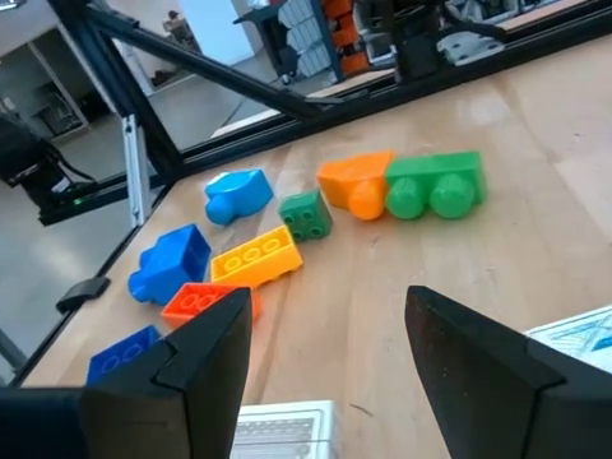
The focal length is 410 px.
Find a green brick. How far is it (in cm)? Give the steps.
Location: (304, 211)
Opposite edges: (297, 195), (314, 238)
Apparent span = sqrt((314 - 297)^2 + (238 - 195)^2) = 46 px
True span: about 3.6 cm
Depth = focal length * true span / apparent span = 410 * 3.6 / 46 = 32.1 cm
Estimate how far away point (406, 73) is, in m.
0.473
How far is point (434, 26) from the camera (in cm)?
44.0
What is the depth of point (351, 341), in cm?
22.8
